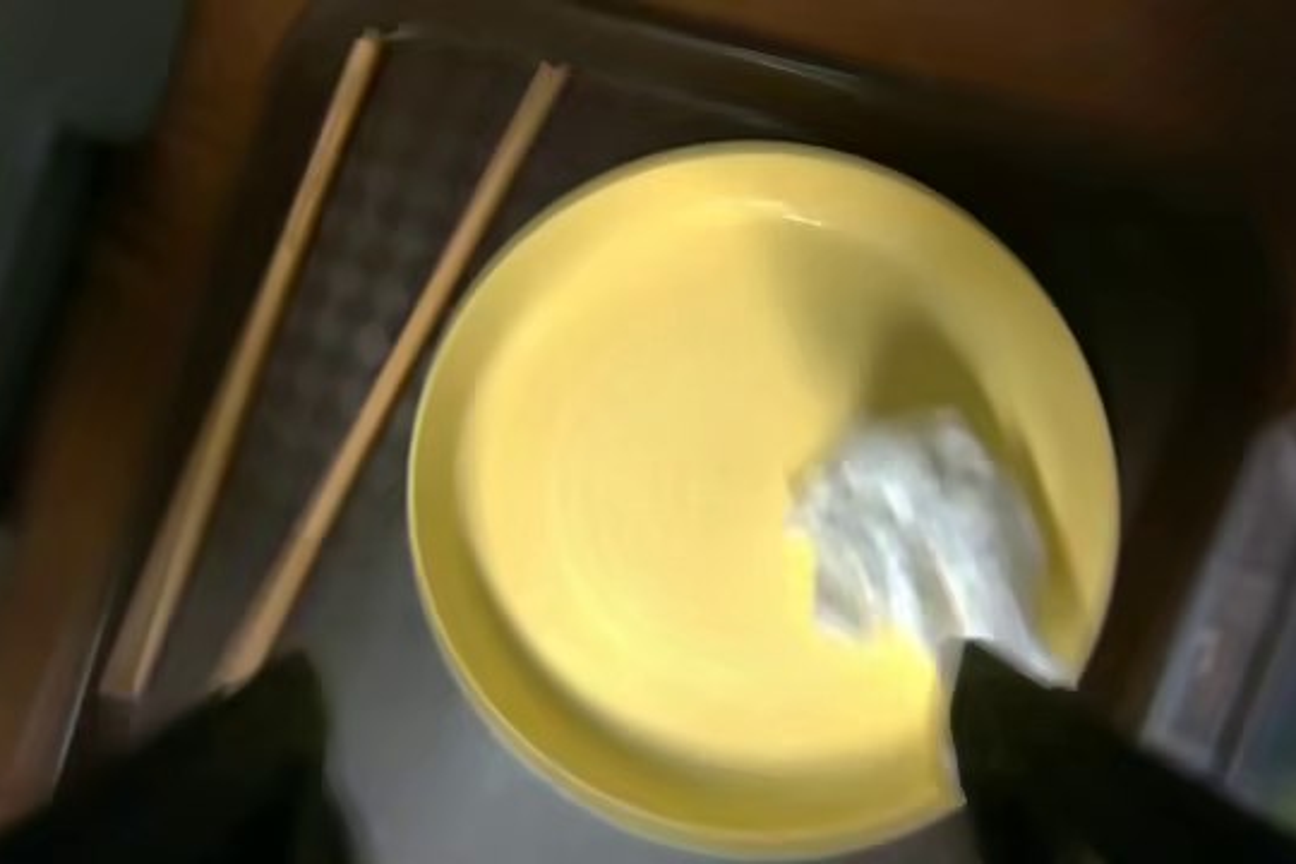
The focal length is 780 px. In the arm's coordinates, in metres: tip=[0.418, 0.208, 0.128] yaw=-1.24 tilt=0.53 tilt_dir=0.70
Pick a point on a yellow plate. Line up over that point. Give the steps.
Yellow plate: at (754, 296)
Spot straight below the gripper: (719, 576)
Offset right in the image ~ 0.011 m
Offset up in the image ~ 0.081 m
Image right, in the arm's axes = (cos(yaw), sin(yaw)) = (cos(-1.24), sin(-1.24)) = (0.325, -0.946)
Image up, in the arm's axes = (-sin(yaw), cos(yaw)) = (0.946, 0.325)
Move = offset right * image right + offset up * image up = 0.011 * (0.325, -0.946) + 0.081 * (0.946, 0.325) = (0.080, 0.016) m
Target = tip + move = (0.418, 0.208) + (0.080, 0.016) = (0.498, 0.224) m
Length of the move = sqrt(0.080**2 + 0.016**2) = 0.082 m
Lined up before moving (within 0.02 m)? 0.082 >= 0.02, so no
